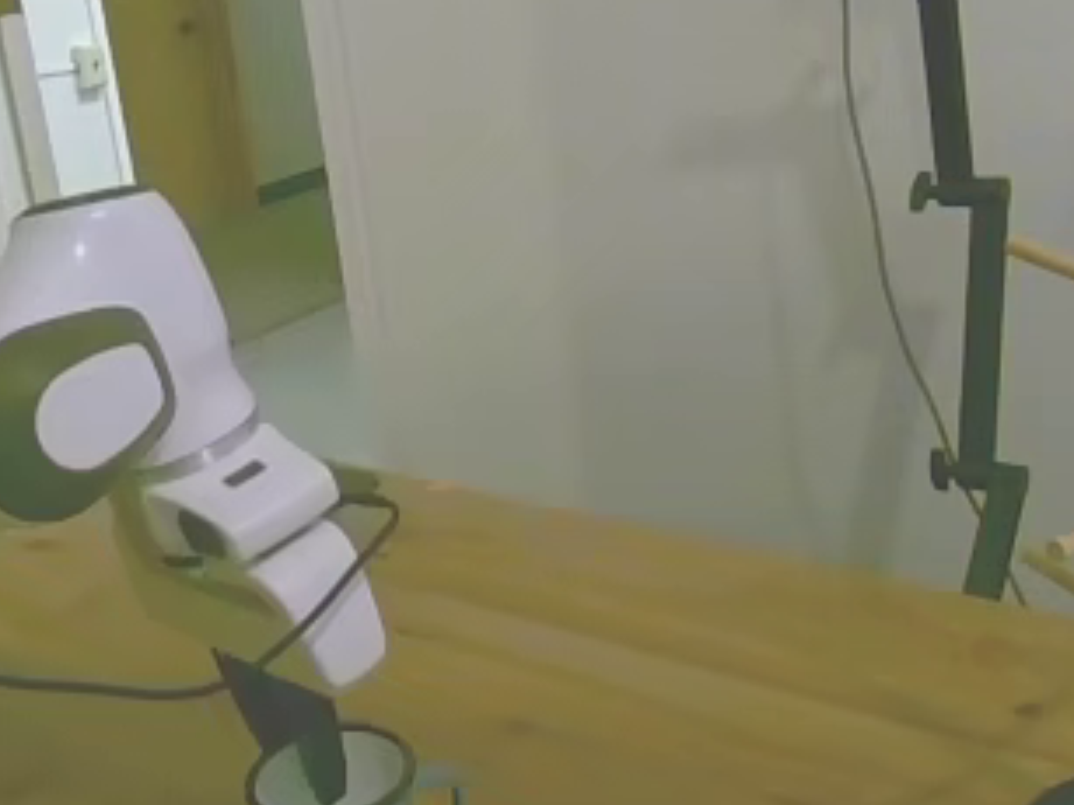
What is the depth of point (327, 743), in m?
0.735
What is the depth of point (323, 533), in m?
0.659
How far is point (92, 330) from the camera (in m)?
0.605
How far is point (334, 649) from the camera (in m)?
0.647
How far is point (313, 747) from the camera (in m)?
0.729
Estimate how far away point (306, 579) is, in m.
0.643
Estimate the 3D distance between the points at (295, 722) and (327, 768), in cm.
3.9
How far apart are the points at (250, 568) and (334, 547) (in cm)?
4.1
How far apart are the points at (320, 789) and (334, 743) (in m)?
0.025
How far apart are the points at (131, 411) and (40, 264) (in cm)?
8.0
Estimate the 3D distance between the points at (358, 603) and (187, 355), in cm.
14.4
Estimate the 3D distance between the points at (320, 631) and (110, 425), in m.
0.140
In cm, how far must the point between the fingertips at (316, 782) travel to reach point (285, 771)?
1.9
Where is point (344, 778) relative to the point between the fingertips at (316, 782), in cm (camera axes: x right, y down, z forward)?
1.6, -0.7, -1.3
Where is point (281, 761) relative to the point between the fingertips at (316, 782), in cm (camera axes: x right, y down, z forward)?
-2.0, -1.1, 0.1
